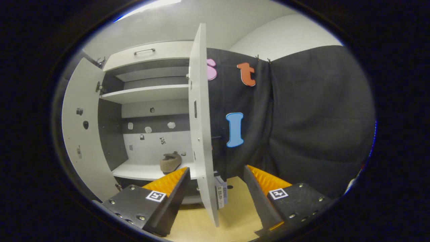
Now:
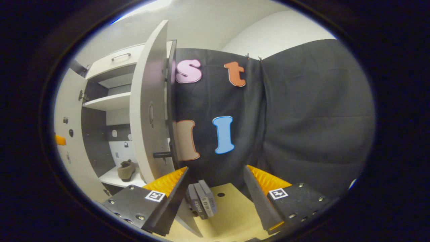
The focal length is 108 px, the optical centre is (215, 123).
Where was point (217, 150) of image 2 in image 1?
[228, 144]
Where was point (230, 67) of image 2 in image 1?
[242, 67]
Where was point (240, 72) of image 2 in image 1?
[251, 73]
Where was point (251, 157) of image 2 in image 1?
[258, 151]
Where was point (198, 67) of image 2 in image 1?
[213, 66]
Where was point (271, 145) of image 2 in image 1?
[277, 141]
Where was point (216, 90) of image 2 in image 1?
[229, 89]
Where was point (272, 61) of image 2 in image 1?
[280, 63]
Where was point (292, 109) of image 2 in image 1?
[297, 109]
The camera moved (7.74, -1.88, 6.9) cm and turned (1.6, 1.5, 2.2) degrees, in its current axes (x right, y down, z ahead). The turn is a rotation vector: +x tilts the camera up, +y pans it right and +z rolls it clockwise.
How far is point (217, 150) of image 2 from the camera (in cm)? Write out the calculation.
In image 1: (228, 144)
Lens distortion: too large to triangulate
Depth by eye ~ 82.2 cm
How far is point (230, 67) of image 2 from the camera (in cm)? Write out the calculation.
In image 1: (242, 67)
Lens distortion: too large to triangulate
Depth by eye ~ 88.3 cm
